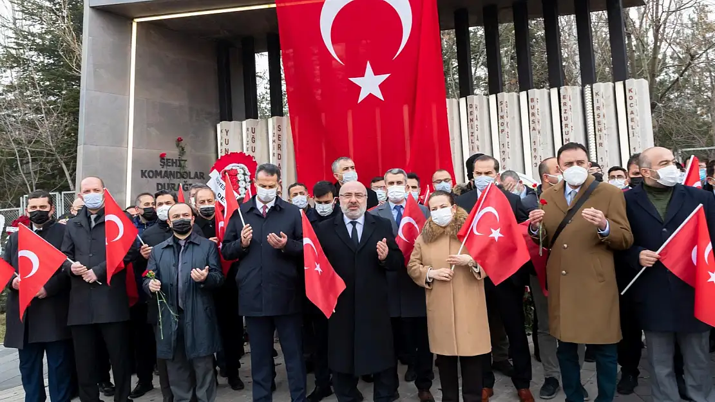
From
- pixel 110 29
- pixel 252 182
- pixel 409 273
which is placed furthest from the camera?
pixel 110 29

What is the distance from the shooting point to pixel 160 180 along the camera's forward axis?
11312 millimetres

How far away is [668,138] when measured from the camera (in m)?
22.2

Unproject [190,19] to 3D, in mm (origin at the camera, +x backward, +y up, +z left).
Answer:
(-11211, 3833, 3528)

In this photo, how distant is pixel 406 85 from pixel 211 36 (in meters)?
6.01

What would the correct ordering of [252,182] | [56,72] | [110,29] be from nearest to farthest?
[252,182] → [110,29] → [56,72]

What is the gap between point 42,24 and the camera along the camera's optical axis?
22.5 m

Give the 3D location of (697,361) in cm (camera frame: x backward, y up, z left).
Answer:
(-394, -119, -252)

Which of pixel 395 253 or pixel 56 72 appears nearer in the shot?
pixel 395 253

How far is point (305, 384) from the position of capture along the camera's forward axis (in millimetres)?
4750

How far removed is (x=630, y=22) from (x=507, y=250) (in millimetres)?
19212

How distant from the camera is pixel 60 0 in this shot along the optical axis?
882 inches

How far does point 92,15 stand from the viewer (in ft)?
33.9

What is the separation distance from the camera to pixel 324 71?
28.8 feet

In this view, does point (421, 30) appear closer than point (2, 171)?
Yes

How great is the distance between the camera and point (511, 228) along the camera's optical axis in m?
4.21

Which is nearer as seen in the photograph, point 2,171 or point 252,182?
point 252,182

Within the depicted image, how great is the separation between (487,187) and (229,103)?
9.70 m

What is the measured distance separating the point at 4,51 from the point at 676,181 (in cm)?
2580

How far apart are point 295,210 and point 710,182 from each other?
461cm

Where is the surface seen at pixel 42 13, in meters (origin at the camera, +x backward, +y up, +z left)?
(-22.19, 7.86, 13.17)

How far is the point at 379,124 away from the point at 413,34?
153 centimetres

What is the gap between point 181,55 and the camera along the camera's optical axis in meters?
12.0
